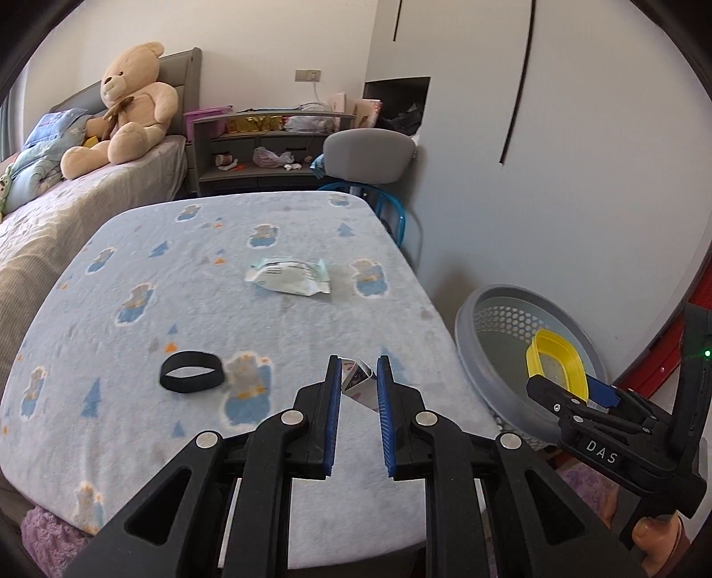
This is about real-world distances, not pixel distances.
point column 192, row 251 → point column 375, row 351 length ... 34.2 cm
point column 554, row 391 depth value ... 14.3 cm
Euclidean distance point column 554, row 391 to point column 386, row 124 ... 163.6 cm
